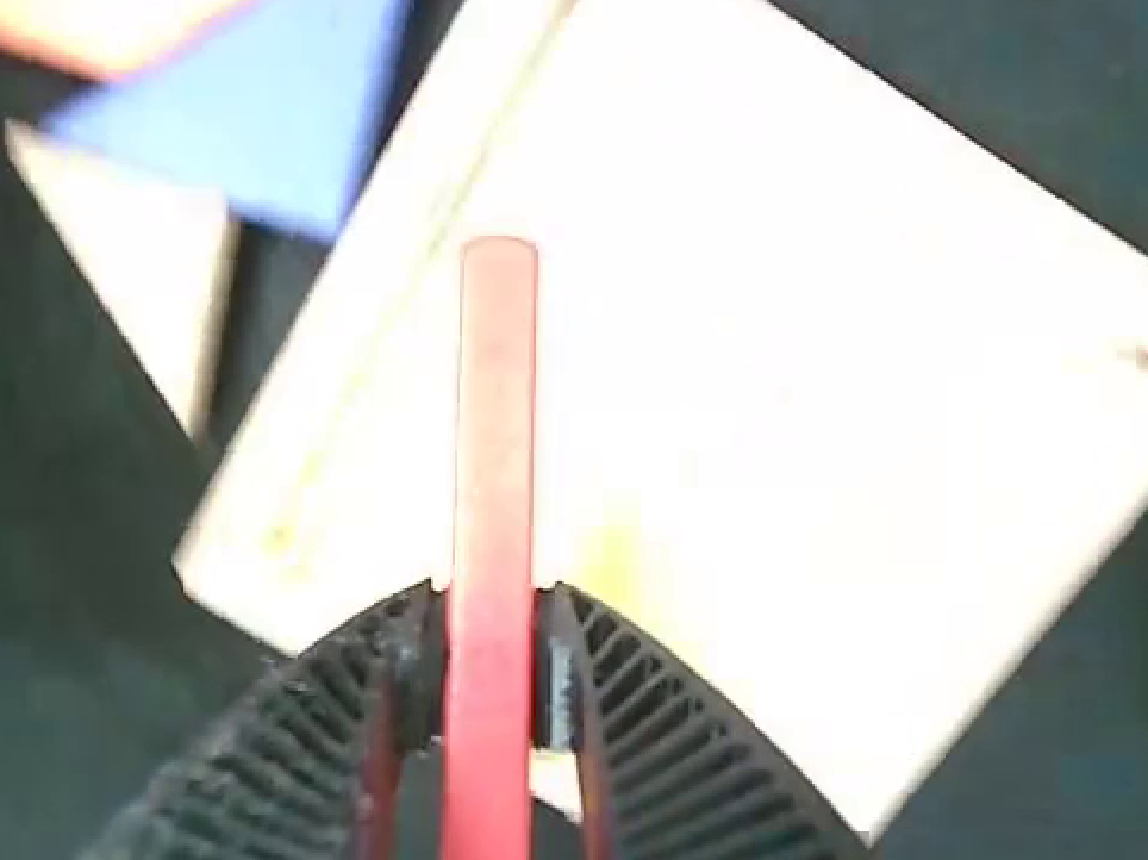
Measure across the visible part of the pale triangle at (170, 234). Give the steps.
Actual size ≈ 2.5 cm
Endpoints: (92, 286), (222, 201)
Apparent size = √((222 - 92)² + (286 - 201)²) = 155 px
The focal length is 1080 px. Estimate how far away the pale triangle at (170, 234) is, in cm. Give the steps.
Depth = focal length × actual size / apparent size = 1080 × 2.5 / 155 = 17.4 cm
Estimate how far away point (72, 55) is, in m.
0.16
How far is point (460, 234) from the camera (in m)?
0.16
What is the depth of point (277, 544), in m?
0.18
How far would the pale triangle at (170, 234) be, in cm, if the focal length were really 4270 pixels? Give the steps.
Depth = focal length × actual size / apparent size = 4270 × 2.5 / 155 = 68.9 cm
